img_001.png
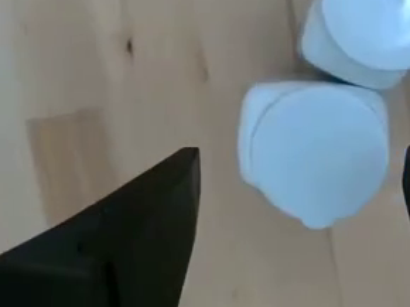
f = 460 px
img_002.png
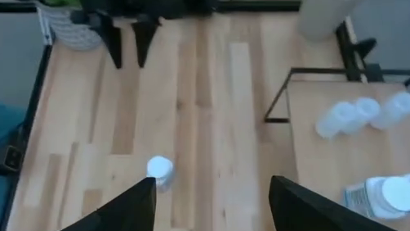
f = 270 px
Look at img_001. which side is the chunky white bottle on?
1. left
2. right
2
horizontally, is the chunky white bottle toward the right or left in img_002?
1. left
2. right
2
